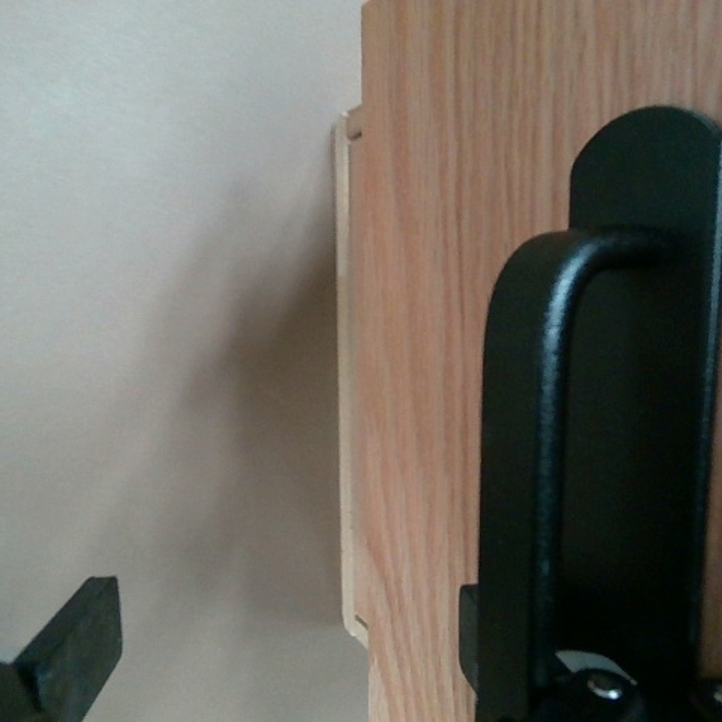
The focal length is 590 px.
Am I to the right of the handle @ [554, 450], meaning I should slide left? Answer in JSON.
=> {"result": false}
